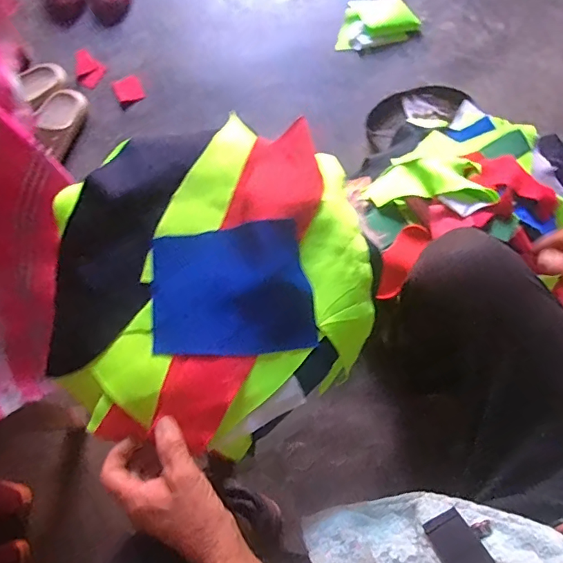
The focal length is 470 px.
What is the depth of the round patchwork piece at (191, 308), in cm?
45.5
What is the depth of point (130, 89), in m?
0.968
